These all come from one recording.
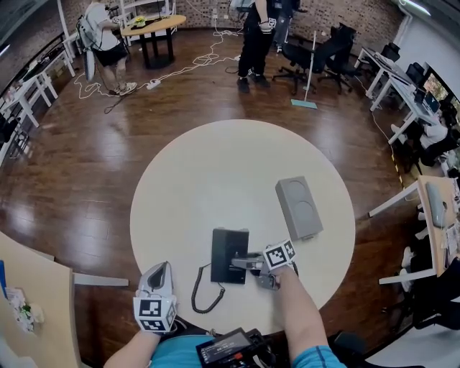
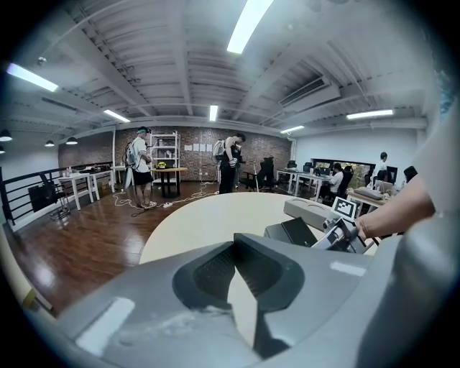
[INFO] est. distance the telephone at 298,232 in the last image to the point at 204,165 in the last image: 4.35 m
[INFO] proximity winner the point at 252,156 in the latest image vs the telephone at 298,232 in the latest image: the telephone at 298,232 in the latest image
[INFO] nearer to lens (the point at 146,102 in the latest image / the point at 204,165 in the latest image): the point at 146,102 in the latest image
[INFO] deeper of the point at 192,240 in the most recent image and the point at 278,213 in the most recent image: the point at 278,213 in the most recent image
